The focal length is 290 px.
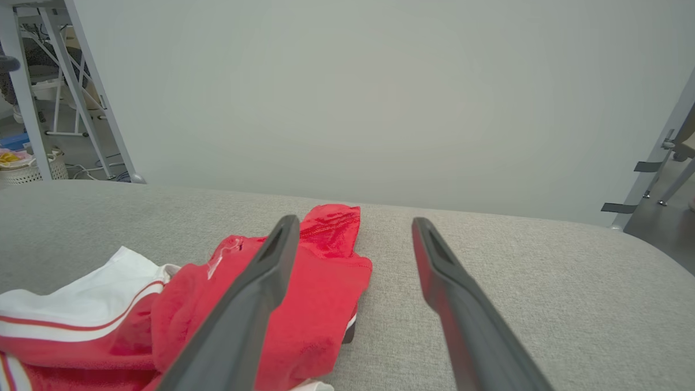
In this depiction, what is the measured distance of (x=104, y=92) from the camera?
2.189 feet

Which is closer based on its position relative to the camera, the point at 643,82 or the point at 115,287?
the point at 115,287

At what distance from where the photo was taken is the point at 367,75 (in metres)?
0.535

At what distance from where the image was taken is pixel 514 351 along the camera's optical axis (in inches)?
2.30

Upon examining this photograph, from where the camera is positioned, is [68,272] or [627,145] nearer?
[68,272]

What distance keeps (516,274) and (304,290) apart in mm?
223

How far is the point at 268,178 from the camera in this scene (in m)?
0.696

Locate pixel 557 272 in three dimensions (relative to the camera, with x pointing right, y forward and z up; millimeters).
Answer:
(218, 291, -80)

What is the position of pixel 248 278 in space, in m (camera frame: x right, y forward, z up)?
(-0.027, 0.078, -0.023)

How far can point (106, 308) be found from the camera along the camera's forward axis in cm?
21.3

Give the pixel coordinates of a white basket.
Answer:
[19,171]

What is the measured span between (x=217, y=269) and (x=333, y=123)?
0.458m

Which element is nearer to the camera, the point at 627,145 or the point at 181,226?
the point at 181,226

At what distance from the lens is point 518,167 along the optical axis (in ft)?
1.860

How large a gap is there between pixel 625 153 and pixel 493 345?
2.212 feet

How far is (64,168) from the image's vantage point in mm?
1248

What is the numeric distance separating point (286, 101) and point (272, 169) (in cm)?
17.0

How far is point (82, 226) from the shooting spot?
1.121ft
